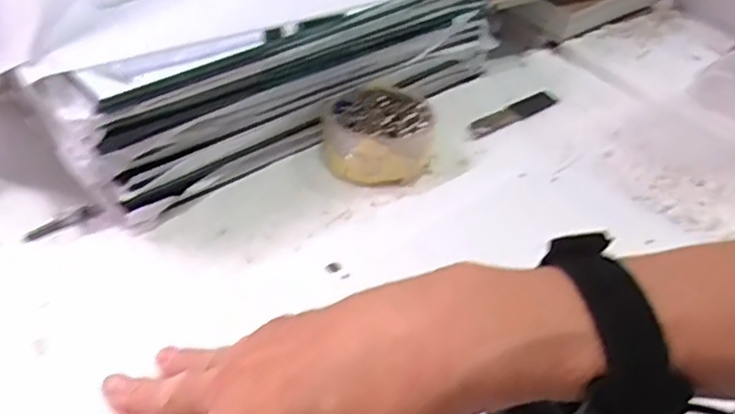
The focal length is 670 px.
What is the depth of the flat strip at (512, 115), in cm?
57.7
